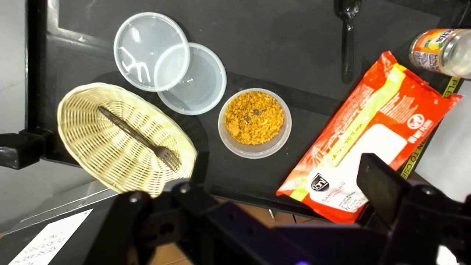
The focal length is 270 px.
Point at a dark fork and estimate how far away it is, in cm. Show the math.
Position in the image: (132, 133)
Endpoints: (108, 110), (178, 165)
Size in pixels = sqrt((178 - 108)^2 + (165 - 110)^2) = 89 px
True size: about 15.4 cm
Depth = focal length * true size / size in pixels = 270 * 15.4 / 89 = 46.7 cm
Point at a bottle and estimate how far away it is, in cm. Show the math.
Position in the image: (438, 51)
Endpoints: (439, 29), (439, 73)
Size in pixels = 73 - 29 = 44 px
True size: about 6.4 cm
Depth = focal length * true size / size in pixels = 270 * 6.4 / 44 = 39.3 cm
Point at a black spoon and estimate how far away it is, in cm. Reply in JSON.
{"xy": [347, 40], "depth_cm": 42.4}
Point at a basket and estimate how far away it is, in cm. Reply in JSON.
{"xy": [110, 151], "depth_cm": 48.3}
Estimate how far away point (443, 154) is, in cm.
50.8
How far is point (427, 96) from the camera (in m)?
0.413
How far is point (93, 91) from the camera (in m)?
0.413
